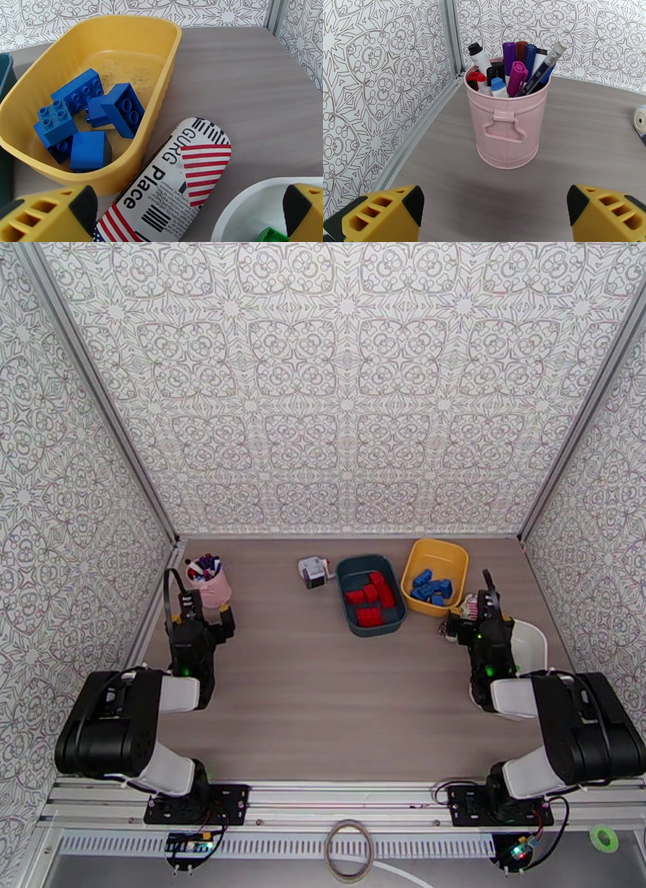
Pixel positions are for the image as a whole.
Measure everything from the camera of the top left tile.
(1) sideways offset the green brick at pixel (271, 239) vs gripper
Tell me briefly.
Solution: 6.2 centimetres right, roughly.
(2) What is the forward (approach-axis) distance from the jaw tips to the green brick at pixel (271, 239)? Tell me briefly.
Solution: 1.1 centimetres.
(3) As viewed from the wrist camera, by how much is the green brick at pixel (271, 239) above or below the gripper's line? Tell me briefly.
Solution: It's 8.7 centimetres down.
